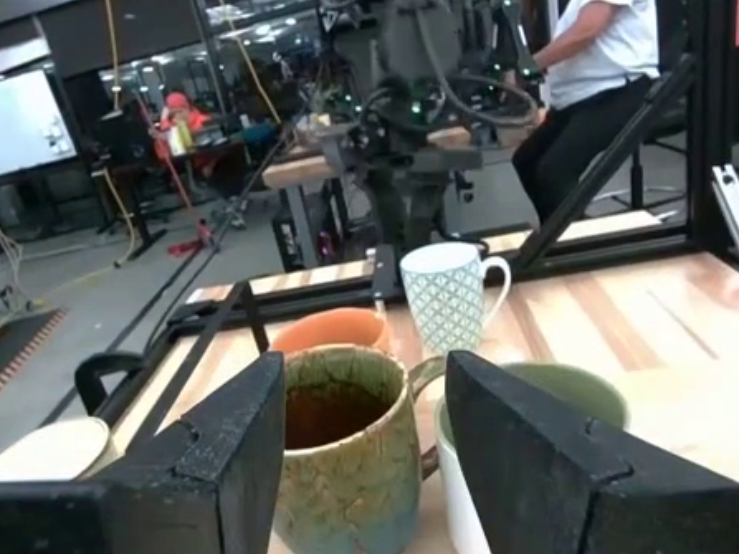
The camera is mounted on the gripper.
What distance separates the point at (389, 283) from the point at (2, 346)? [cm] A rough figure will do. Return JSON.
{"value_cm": 271}
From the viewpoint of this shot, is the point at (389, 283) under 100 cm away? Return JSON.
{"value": true}
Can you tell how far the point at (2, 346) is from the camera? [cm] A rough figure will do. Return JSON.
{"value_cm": 259}
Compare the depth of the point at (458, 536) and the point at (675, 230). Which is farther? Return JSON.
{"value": "point at (675, 230)"}
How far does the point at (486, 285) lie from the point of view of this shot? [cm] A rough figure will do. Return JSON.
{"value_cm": 68}
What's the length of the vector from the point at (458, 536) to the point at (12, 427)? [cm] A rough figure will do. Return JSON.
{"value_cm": 211}
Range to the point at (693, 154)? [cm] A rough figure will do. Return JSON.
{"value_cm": 63}
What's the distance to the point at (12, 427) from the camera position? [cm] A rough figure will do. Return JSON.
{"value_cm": 185}
